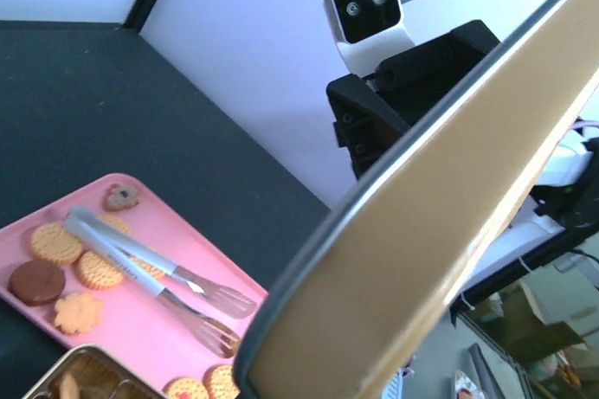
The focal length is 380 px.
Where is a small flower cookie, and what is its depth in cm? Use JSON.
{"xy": [78, 308], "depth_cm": 35.2}
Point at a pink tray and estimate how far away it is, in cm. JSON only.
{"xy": [138, 333], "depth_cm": 38.5}
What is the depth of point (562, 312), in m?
2.886
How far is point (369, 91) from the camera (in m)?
0.211
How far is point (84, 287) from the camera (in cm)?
38.0
